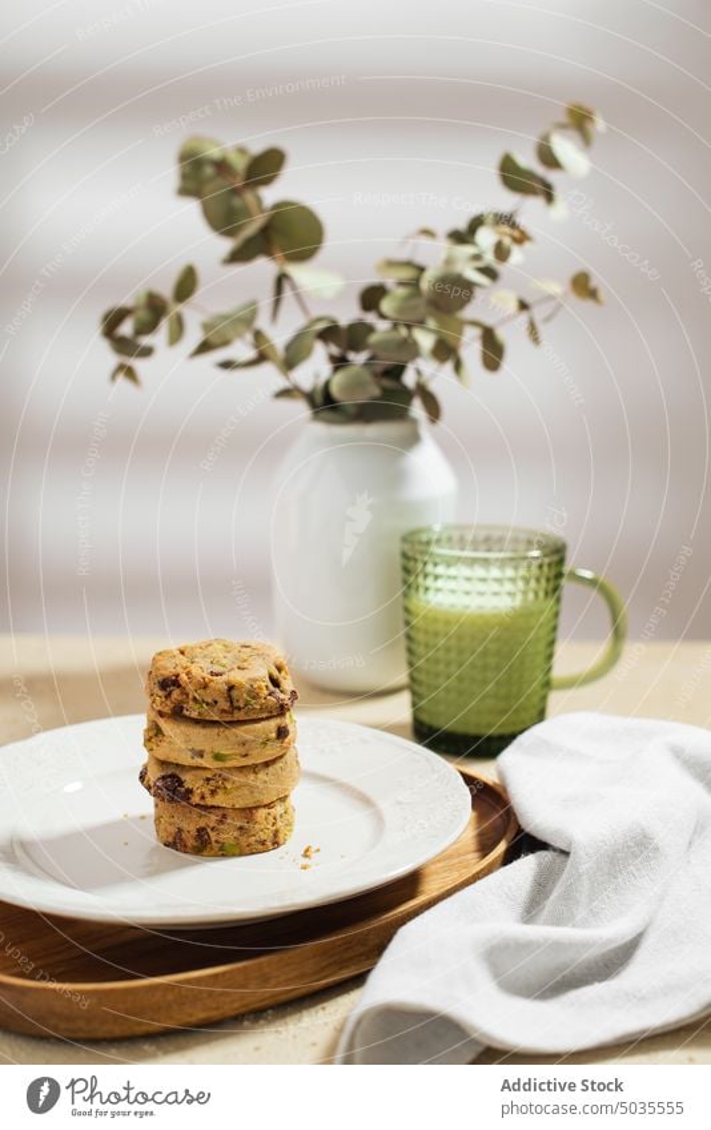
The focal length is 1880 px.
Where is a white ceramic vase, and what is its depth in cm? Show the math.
Position in the image: (352, 546)
Edges: (328, 687), (373, 423)
Size in the image = √((373 - 328)² + (687 - 423)²) = 268 px
Physical size ≈ 13.3 cm
Distance = focal length × physical size / size in the image = 1880 × 13.3 / 268 = 93.3 cm
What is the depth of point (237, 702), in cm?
70.4
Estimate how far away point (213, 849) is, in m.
0.72
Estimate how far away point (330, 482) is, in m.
0.93
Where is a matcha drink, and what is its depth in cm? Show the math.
Position in the image: (481, 664)
Edges: (410, 678), (551, 651)
Size in the image = √((551 - 410)² + (678 - 651)²) = 144 px
Physical size ≈ 6.7 cm
Distance = focal length × physical size / size in the image = 1880 × 6.7 / 144 = 87.5 cm
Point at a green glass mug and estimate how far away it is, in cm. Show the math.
Position in the image: (487, 632)
Edges: (466, 752), (506, 529)
Size in the image = √((506 - 466)² + (752 - 529)²) = 227 px
Physical size ≈ 10.6 cm
Distance = focal length × physical size / size in the image = 1880 × 10.6 / 227 = 87.8 cm
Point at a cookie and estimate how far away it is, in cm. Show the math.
Position in the image: (223, 781)
Edges: (141, 783), (297, 781)
Size in the image = √((297 - 141)² + (783 - 781)²) = 156 px
Physical size ≈ 5.9 cm
Distance = focal length × physical size / size in the image = 1880 × 5.9 / 156 = 71.1 cm
